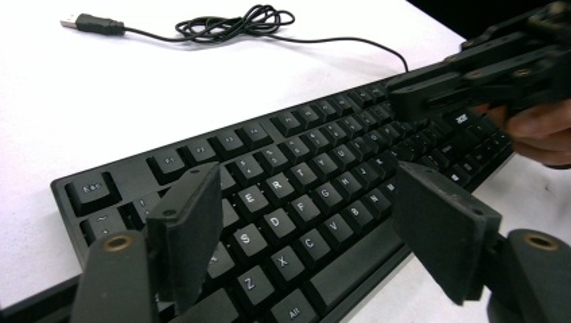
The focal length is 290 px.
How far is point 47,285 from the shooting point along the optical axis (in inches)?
5.03

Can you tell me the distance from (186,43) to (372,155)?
0.196 metres

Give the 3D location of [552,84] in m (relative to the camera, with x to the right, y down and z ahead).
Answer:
(0.146, -0.043, 0.159)

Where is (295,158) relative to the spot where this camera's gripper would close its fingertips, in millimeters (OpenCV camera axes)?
(-3, -10, 74)

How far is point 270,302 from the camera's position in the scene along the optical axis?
133mm

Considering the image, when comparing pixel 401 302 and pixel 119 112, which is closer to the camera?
pixel 401 302

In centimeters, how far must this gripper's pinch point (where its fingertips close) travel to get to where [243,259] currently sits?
5.6

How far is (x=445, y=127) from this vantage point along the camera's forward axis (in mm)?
262

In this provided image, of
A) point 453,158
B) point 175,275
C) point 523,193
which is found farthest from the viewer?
point 523,193

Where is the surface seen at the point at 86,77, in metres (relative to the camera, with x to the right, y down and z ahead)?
(-0.145, -0.062, 0.211)

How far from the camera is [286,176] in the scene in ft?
0.593

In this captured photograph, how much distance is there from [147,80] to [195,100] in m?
0.041

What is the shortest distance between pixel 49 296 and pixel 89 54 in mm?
187

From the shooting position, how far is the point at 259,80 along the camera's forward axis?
266 millimetres

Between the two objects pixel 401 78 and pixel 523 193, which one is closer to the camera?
pixel 401 78

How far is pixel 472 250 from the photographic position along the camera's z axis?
0.225 feet

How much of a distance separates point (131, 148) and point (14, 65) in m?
0.108

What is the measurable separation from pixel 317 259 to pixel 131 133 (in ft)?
0.464

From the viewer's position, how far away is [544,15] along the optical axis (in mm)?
188

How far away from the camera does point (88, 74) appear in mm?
213

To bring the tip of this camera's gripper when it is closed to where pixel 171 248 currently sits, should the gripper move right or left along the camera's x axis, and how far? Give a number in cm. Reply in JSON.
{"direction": "left", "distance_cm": 3.4}

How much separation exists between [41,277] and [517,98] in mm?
259

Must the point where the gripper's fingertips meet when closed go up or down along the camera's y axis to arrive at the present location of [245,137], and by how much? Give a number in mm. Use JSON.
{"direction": "up", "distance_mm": 23}

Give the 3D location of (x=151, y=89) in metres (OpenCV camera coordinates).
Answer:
(-0.102, -0.055, 0.221)

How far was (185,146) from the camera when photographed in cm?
17.0

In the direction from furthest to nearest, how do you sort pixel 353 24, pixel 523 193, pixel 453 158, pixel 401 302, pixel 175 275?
1. pixel 353 24
2. pixel 523 193
3. pixel 453 158
4. pixel 401 302
5. pixel 175 275
